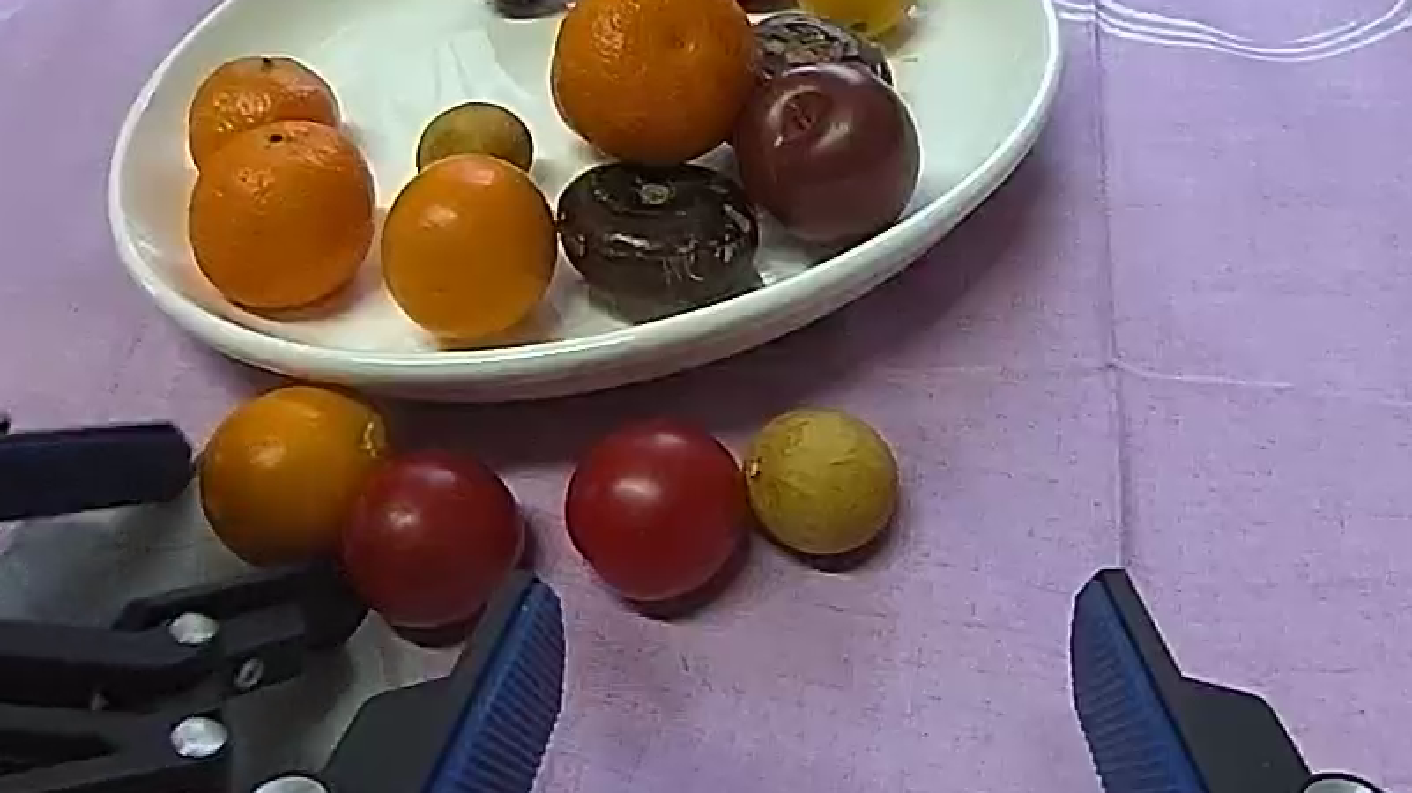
For the small yellowish fruit at (x=820, y=480), is its width over 0.05 meters?
Answer: no
Which is the more distant of the small yellowish fruit at (x=820, y=480) and the white plate at (x=993, y=159)? Tell me briefly.
Answer: Farther: the white plate
Length of the straight line joining the white plate at (x=993, y=159) and the small yellowish fruit at (x=820, y=480)? Tell me briefly.
Answer: approx 0.079 meters
